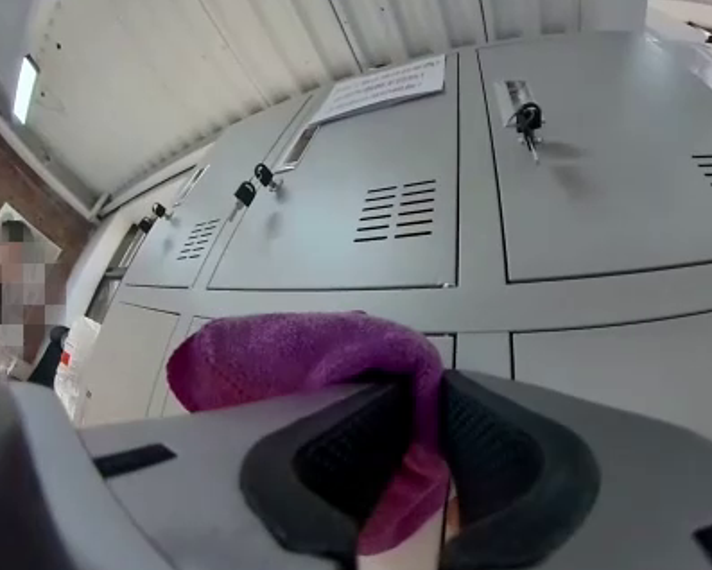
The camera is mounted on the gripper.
(1) Which one is deeper in the image, the surface at [556, 189] or the cloth at [305, 368]?
Solution: the surface at [556, 189]
(2) How far is the cloth at [305, 368] to the surface at [207, 120]? No need to be exact. Spell it out.
Solution: two hundred forty-three centimetres
(3) please estimate depth for the surface at [556, 368]
No need to be exact. Spell it out.
Solution: eleven centimetres
(4) What is the distance between the camera and the surface at [445, 253]? No need to be exact. Spell it out.
Solution: seventeen centimetres
(5) Can you tell if the surface at [347, 40] is more than 50 centimetres away from the camera? Write 1 for yes and 0 for no.
Solution: 1
(6) Let me know the depth of the surface at [207, 120]. No need to be exact. Spell it out.
Solution: one hundred eighty-three centimetres
